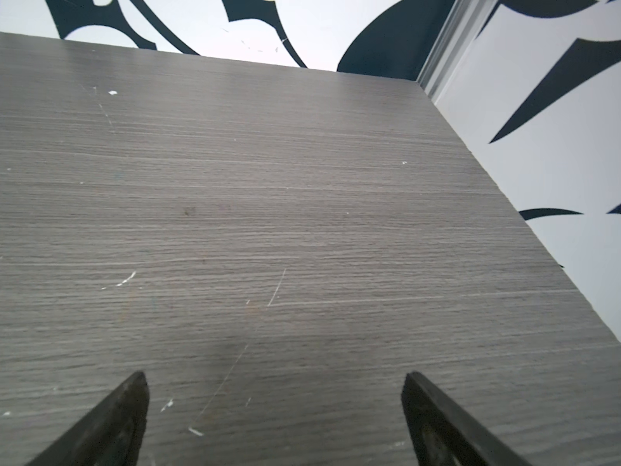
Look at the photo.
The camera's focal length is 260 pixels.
Based on this photo, what's the distance between pixel column 339, row 49 and pixel column 417, row 333?
Options: 39.5 cm | 55.4 cm | 28.2 cm | 77.7 cm
39.5 cm
Range to pixel column 312, row 329?
Options: 16.0 cm | 8.0 cm
16.0 cm
Which is the closer of the two, pixel column 106, row 16 or pixel column 123, row 409?
Options: pixel column 106, row 16 | pixel column 123, row 409
pixel column 123, row 409
Tell me the depth offset from pixel column 417, row 333 to pixel column 339, row 49.
Options: 14.6 cm | 35.9 cm | 22.9 cm
22.9 cm
Compute the depth of pixel column 173, row 84 in camera coordinates.
Options: 28.6 cm | 16.4 cm | 9.4 cm
28.6 cm
Estimate the camera's range to pixel column 484, row 244.
Options: 36.3 cm | 24.7 cm
24.7 cm
How far from pixel column 123, row 409 is pixel column 106, row 16?
Options: 21.5 cm | 91.3 cm | 10.4 cm | 44.3 cm
44.3 cm
